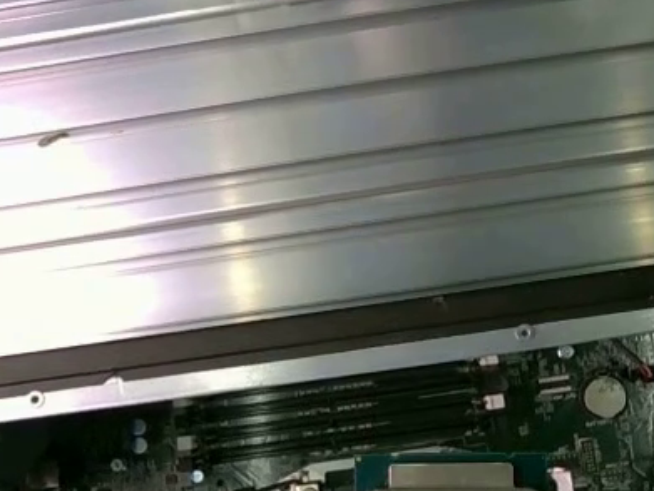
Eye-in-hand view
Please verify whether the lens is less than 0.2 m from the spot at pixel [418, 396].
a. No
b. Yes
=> a.
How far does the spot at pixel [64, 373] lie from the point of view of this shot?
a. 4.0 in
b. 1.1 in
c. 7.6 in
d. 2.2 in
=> c.
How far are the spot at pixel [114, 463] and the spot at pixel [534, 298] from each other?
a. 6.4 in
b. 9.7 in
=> b.
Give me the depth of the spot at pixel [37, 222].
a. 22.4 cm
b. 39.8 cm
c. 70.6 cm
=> b.
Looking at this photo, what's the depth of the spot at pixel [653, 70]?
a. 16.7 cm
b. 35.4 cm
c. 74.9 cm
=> b.
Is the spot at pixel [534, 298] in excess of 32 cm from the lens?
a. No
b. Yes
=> a.
